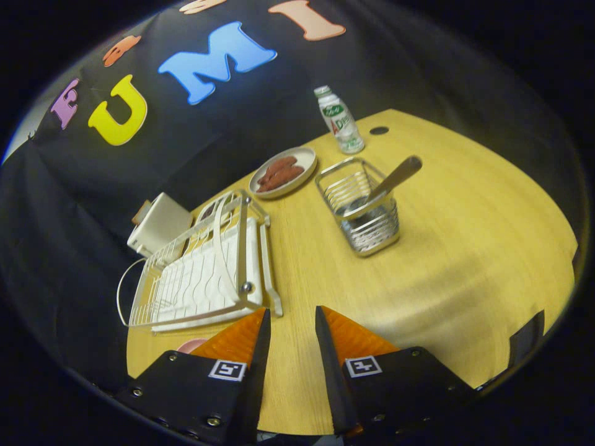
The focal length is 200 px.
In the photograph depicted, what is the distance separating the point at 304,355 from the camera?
19.0cm

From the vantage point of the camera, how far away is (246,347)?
0.084 metres

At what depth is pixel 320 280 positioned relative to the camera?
10.31 inches

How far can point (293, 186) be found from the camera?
462mm

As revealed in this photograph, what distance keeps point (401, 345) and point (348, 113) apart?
47.1 centimetres

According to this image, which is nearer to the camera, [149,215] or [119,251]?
[149,215]

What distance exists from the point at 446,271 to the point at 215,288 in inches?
15.03

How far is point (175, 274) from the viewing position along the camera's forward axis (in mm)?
462

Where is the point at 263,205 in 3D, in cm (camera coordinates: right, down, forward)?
(-8.4, -4.9, 49.9)

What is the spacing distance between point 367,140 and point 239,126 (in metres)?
0.411

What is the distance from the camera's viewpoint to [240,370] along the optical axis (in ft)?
0.193

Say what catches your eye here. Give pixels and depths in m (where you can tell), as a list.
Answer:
- basket (364,210)
- spoon (385,185): 0.168 m
- table (447,260): 0.185 m

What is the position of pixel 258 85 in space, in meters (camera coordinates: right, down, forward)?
(-0.121, -0.506, 0.493)

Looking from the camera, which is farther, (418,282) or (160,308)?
(160,308)

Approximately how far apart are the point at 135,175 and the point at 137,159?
0.272 feet

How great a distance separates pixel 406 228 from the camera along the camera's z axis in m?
0.251

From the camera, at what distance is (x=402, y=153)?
38.4 centimetres

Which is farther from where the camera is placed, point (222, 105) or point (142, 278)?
point (222, 105)
